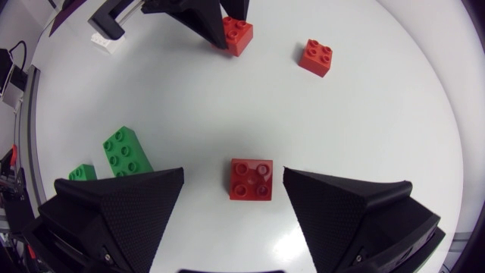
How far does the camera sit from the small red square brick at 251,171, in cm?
around 12.5 centimetres
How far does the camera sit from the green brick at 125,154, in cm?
around 12.3 centimetres
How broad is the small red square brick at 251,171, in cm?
around 3.1 centimetres
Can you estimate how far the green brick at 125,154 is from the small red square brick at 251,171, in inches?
around 4.2 inches
